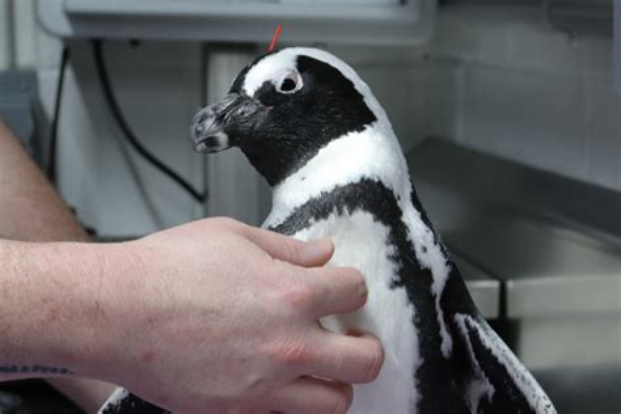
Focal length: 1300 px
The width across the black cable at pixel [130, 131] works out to 0.01 meters.
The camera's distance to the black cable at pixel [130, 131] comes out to 1.50 meters.
